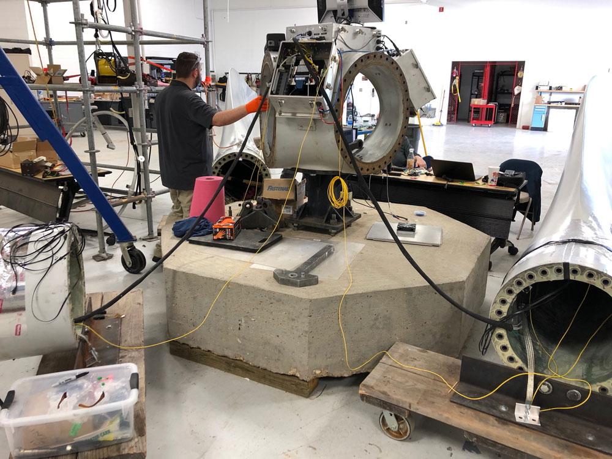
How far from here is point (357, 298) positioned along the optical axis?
2.28m

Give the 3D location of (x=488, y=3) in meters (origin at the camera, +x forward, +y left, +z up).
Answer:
(13.52, -5.26, 6.51)

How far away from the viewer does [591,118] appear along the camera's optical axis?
8.80 feet

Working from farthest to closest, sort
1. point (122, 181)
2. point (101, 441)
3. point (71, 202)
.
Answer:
point (122, 181), point (71, 202), point (101, 441)

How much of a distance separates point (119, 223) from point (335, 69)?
5.18ft

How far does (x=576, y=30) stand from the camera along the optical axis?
1279 cm

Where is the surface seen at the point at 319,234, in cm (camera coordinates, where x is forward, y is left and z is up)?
(310, -9, -3)

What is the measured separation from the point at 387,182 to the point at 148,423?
2712mm

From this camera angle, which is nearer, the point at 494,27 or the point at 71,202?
the point at 71,202

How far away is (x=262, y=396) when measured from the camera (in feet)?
7.74

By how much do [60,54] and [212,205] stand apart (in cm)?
1156

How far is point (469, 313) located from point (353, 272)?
653 millimetres

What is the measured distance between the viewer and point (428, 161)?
5.30 metres

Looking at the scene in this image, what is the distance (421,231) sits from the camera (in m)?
3.12

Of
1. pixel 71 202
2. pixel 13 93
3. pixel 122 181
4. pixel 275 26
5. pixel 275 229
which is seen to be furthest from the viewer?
pixel 275 26

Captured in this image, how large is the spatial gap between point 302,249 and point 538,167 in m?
2.83

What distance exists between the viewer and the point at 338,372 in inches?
93.5

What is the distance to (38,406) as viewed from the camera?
1729mm

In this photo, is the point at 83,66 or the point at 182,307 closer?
the point at 182,307

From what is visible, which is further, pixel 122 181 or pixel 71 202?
pixel 122 181

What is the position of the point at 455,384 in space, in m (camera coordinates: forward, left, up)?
(2.04, -0.65, -0.68)

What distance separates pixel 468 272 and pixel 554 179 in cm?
556

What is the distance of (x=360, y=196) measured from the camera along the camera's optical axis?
4.69 m
